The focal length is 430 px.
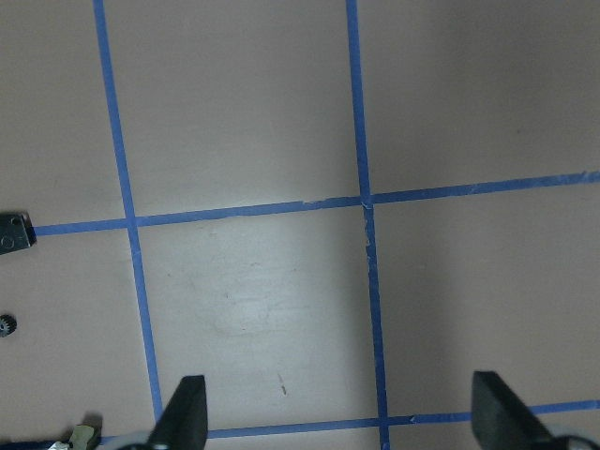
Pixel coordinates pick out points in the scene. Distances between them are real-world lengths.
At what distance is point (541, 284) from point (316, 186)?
24.8 cm

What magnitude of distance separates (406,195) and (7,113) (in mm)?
407

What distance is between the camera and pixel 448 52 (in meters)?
0.410

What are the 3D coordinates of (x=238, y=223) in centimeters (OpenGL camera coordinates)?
(-6.5, 0.3, -44.1)

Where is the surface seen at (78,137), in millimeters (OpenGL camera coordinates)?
(-224, 90, -435)

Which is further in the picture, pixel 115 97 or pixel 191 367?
pixel 191 367

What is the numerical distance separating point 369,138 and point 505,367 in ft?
0.904

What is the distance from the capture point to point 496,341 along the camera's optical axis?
44.8 cm

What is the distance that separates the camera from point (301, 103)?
1.386 feet

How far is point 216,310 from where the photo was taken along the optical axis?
1.493ft

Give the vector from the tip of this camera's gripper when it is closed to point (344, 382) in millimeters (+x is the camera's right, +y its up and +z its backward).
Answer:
(32, -107, -300)

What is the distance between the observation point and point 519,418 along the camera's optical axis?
114mm

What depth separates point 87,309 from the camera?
460 millimetres

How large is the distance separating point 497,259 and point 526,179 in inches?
3.26

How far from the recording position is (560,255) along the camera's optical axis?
433 millimetres

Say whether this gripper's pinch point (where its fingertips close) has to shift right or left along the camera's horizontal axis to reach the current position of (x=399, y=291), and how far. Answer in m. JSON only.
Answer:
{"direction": "right", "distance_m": 0.087}

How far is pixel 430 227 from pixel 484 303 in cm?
9.7

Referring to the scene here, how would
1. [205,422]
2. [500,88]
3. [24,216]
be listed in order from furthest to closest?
[24,216]
[500,88]
[205,422]

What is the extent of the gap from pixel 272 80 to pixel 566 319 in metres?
0.381

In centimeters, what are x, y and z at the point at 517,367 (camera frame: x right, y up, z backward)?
(22.3, -14.6, -45.1)

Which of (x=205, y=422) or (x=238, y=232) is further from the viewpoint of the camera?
(x=238, y=232)

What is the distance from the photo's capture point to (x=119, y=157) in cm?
43.6

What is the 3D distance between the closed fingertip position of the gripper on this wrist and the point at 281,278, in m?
0.289

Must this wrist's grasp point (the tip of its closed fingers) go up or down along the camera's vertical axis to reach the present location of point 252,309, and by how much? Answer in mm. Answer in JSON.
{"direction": "down", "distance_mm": 29}

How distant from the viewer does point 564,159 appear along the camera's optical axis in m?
0.420

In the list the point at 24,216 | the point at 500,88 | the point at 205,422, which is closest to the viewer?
the point at 205,422
